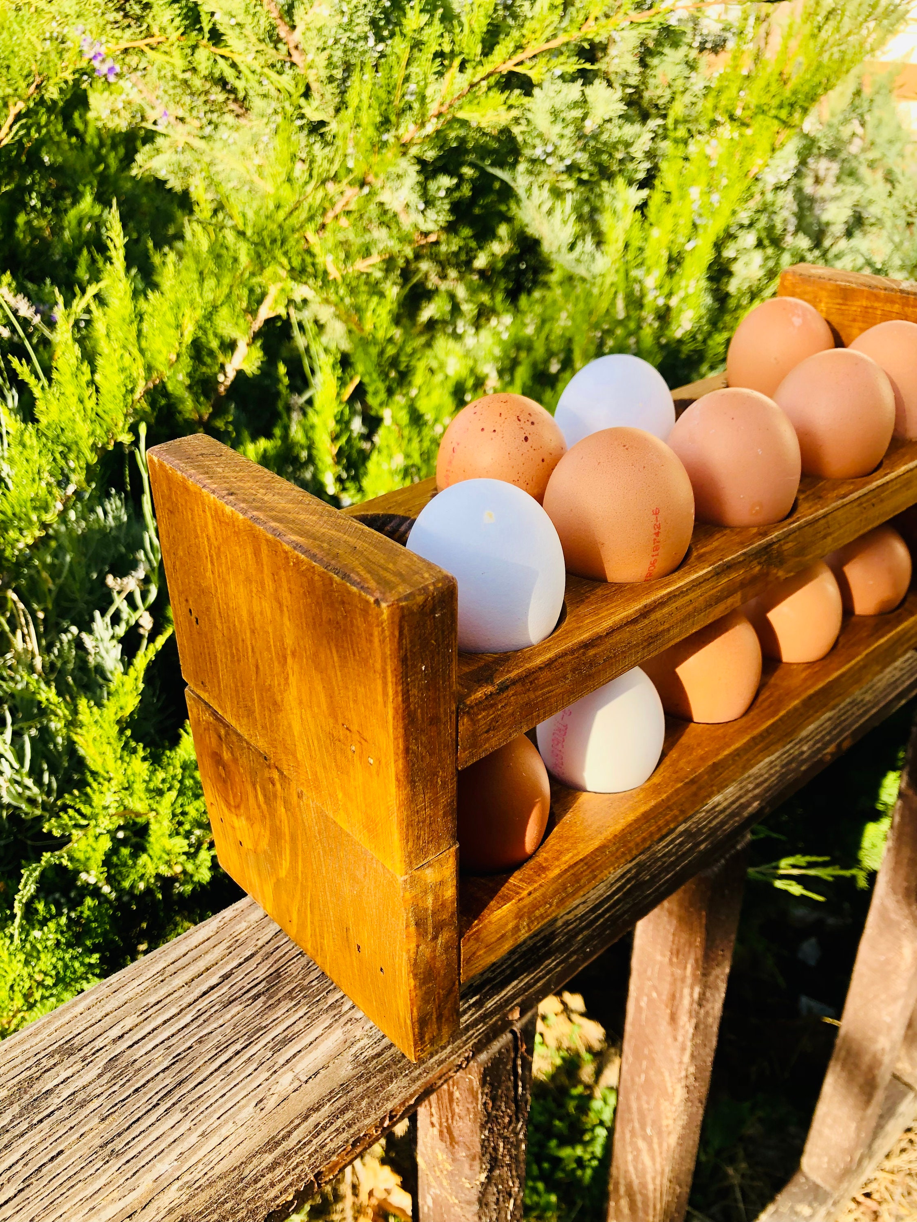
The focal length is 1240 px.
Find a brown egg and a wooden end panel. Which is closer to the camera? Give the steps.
Brown egg: pixel (621, 506), depth: about 36.7 cm
Wooden end panel: pixel (314, 644), depth: about 31.1 cm
Compare the depths: 31.1 < 36.7
Closer: wooden end panel
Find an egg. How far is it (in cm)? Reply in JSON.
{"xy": [494, 562], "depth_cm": 33.8}
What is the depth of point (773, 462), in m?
0.405
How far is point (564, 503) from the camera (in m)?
0.383
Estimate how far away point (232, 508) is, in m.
0.322
